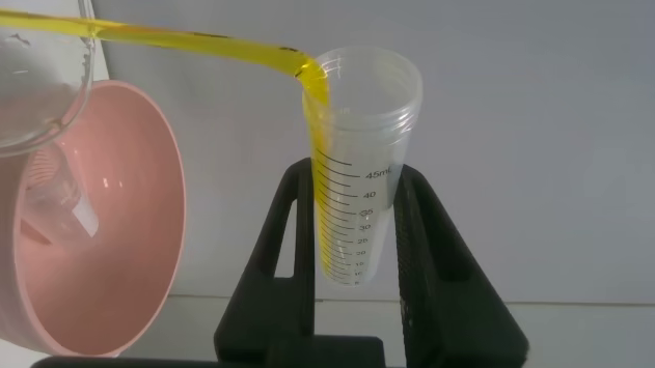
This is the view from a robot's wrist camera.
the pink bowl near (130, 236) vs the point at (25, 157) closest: point at (25, 157)
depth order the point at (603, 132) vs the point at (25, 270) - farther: point at (603, 132)
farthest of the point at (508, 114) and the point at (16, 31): point at (508, 114)
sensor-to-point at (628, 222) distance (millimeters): 347
